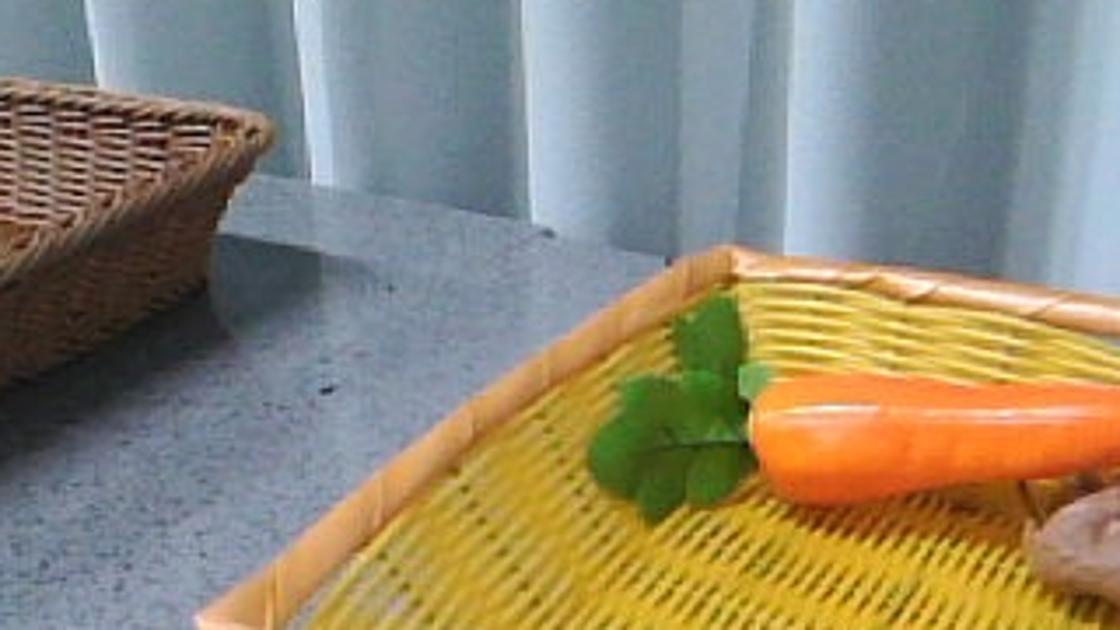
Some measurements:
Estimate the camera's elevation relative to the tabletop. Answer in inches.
The camera is at 10.7 inches.

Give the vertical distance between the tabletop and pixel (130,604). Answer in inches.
Its height is 0.0 inches.

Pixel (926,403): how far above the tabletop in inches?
It's 2.0 inches up.

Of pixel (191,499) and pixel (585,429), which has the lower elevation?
Pixel (191,499) is lower.

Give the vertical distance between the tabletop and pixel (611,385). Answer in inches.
Its height is 2.0 inches.

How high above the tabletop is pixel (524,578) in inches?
It's 1.1 inches up.

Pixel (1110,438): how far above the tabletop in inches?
It's 1.9 inches up.

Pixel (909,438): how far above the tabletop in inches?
Its height is 1.7 inches.

